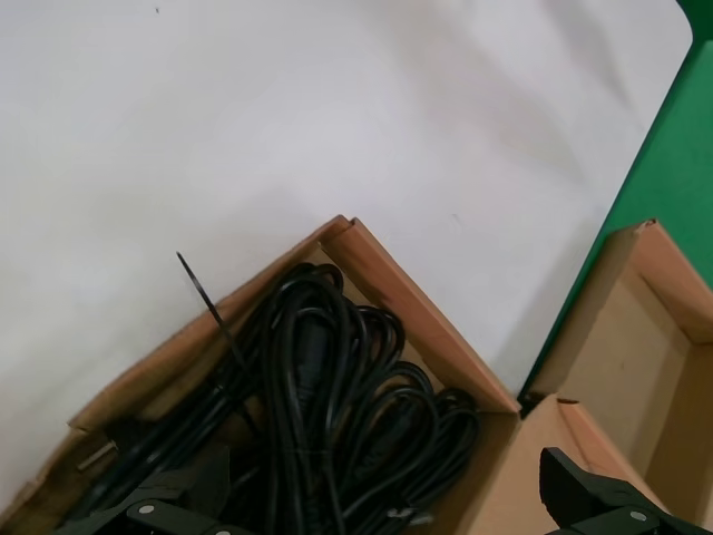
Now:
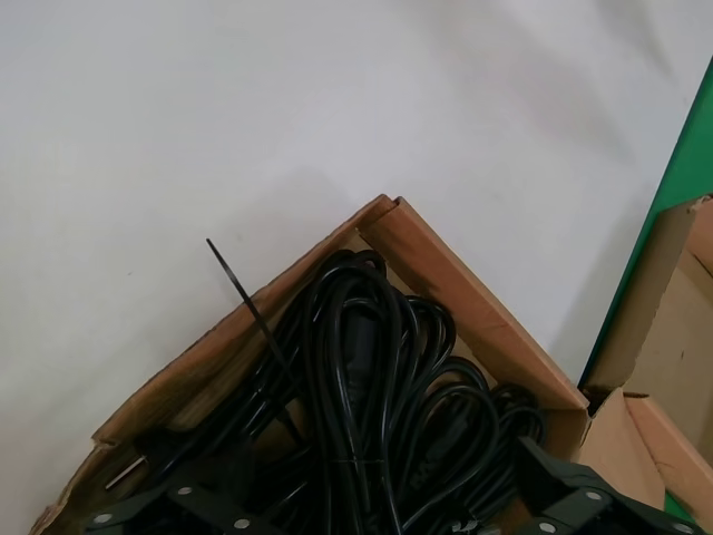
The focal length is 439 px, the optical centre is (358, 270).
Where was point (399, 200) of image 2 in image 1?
[354, 220]
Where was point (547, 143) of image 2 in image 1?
[505, 166]
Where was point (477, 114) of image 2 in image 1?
[439, 138]
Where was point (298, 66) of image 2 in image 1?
[271, 91]
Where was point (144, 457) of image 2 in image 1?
[114, 443]
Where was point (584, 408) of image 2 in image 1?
[516, 411]
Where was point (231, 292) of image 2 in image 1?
[197, 299]
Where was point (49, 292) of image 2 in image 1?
[33, 294]
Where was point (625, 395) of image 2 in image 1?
[559, 400]
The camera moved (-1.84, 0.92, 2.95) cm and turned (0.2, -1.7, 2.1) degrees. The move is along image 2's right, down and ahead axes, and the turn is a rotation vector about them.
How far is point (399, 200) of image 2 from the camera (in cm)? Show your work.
In image 1: (354, 220)
Lens distortion: small
With the camera's turn undone = (354, 220) rotated by (-0.2, 1.7, -2.1) degrees = (365, 221)
Disparity in x = 365 − 399 = -34 px
Pixels from centre = 365 − 358 = 7 px
Depth = (focal length × move right − pixels from centre × move ahead) / disparity = (439 × (-1.84) − 7 × 2.95) / (-34) = (-807.76 − 20.65) / (-34) = -828.41 / (-34) = 24.4 cm
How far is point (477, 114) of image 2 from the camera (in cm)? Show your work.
In image 1: (439, 138)
Lens distortion: small
With the camera's turn undone = (439, 138) rotated by (-0.2, 1.7, -2.1) degrees = (448, 136)
Disparity in x = 448 − 477 = -29 px
Pixels from centre = 448 − 358 = 90 px
Depth = (focal length × move right − pixels from centre × move ahead) / disparity = (439 × (-1.84) − 90 × 2.95) / (-29) = (-807.76 − 265.5) / (-29) = -1073.26 / (-29) = 37.0 cm
